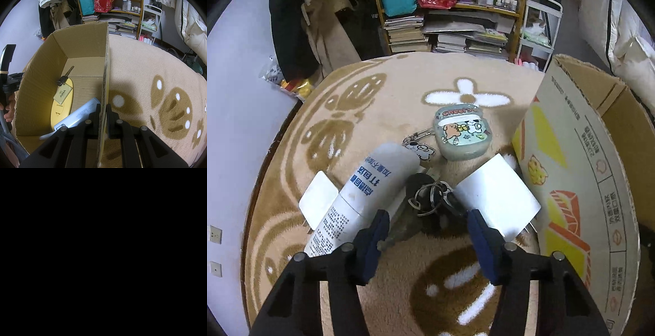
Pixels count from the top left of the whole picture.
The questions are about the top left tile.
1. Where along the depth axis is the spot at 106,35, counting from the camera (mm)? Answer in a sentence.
The camera is separated from the spot at 106,35 by 152 mm.
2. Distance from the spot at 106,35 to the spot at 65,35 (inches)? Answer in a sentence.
The distance from the spot at 65,35 to the spot at 106,35 is 3.9 in.
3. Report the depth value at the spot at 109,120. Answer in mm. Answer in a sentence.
Relative to the camera, the spot at 109,120 sits at a depth of 81 mm.
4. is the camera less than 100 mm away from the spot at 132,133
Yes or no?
yes
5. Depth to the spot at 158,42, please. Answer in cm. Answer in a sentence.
The estimated depth of the spot at 158,42 from the camera is 85.5 cm.
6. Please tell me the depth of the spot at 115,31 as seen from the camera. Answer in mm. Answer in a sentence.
The camera sees the spot at 115,31 at a depth of 794 mm.
